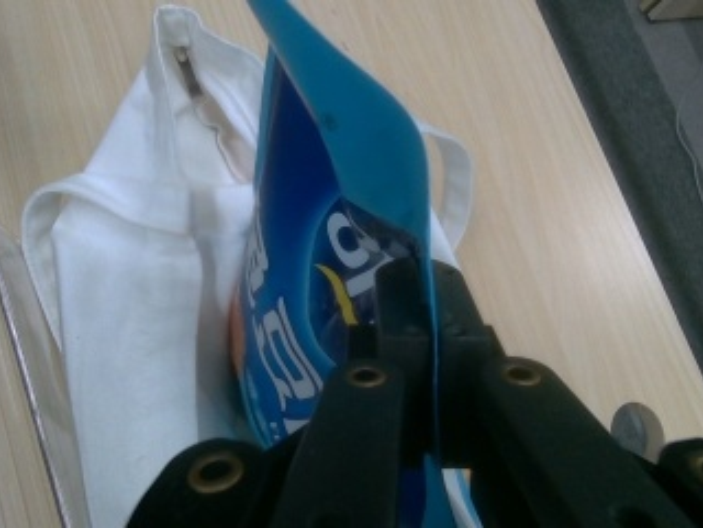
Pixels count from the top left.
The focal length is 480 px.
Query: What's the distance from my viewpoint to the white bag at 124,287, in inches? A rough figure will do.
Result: Roughly 10in from the viewpoint.
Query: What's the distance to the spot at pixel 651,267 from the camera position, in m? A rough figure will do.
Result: That's 0.39m.
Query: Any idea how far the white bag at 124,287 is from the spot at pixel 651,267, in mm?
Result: ~394mm
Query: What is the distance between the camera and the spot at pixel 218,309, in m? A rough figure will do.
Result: The depth is 0.26m.
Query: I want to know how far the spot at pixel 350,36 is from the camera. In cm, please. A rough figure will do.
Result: 38cm or so.
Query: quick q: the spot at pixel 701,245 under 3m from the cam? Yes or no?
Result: yes
